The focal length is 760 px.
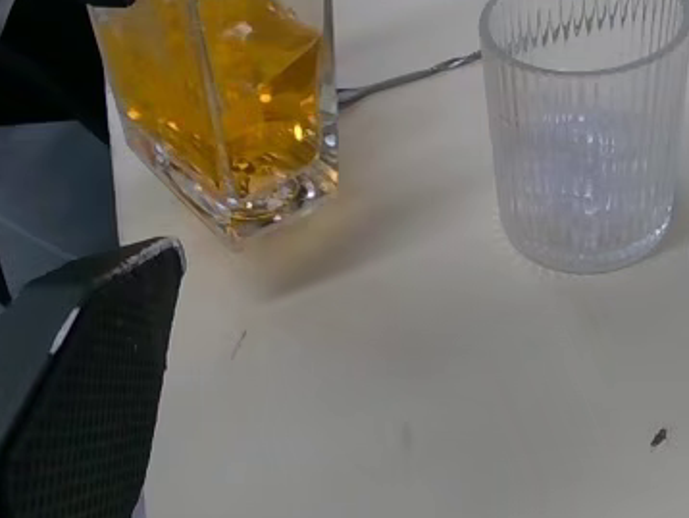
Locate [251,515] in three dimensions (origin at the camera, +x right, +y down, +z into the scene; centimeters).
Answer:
(-2.9, 8.1, 24.8)

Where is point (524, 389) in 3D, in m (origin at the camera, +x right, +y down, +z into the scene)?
(0.060, 0.044, 0.256)

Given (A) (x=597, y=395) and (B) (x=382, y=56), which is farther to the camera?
(B) (x=382, y=56)

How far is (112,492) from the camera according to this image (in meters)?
0.081

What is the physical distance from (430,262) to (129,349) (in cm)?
22.4

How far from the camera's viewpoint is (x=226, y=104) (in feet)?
0.847

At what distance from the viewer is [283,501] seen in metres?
0.248

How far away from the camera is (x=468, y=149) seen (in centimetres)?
33.8

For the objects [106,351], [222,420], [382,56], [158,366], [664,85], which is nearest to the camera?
[106,351]

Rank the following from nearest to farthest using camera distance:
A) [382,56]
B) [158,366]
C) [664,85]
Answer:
1. [158,366]
2. [664,85]
3. [382,56]

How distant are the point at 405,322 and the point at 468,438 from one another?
0.052 m

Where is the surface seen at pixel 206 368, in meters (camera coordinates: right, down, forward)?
(-0.051, 0.041, 0.289)

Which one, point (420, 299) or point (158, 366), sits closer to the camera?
point (158, 366)

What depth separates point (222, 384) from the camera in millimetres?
283

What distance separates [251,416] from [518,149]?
13.1 centimetres

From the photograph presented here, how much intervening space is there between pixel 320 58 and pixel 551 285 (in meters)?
0.119

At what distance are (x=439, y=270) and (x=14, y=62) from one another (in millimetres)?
936

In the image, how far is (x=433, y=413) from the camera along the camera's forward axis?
0.257m

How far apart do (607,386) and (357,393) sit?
0.277 feet

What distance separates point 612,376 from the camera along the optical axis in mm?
252

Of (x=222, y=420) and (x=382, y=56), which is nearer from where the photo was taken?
(x=222, y=420)

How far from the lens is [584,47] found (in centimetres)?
27.0

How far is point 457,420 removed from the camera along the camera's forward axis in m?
0.254
